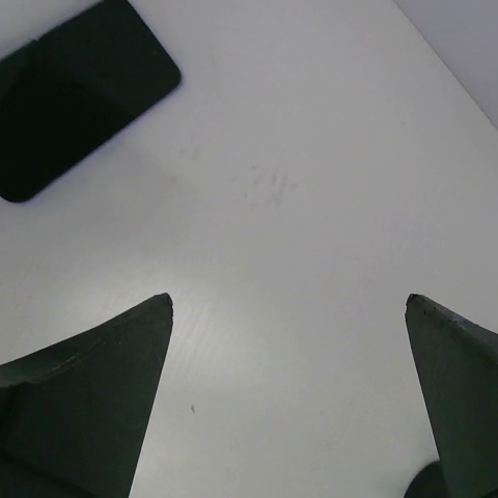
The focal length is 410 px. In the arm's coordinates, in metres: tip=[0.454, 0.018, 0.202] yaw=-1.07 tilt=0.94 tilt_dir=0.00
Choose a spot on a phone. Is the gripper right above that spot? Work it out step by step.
Phone: at (47, 104)
Going straight down, the gripper lands at: (154, 257)
Offset right in the image ≈ -0.066 m
Offset up in the image ≈ 0.101 m
Image right, in the arm's axes = (cos(yaw), sin(yaw)) = (cos(-1.07), sin(-1.07)) = (0.480, -0.877)
Image up, in the arm's axes = (-sin(yaw), cos(yaw)) = (0.877, 0.480)
Move = offset right * image right + offset up * image up = -0.066 * (0.480, -0.877) + 0.101 * (0.877, 0.480) = (0.057, 0.106) m
Goal = tip + move = (0.454, 0.018) + (0.057, 0.106) = (0.511, 0.124) m
Length of the move = sqrt(0.057^2 + 0.106^2) = 0.120 m
Lined up (within 0.02 m)? 0.120 >= 0.02, so no
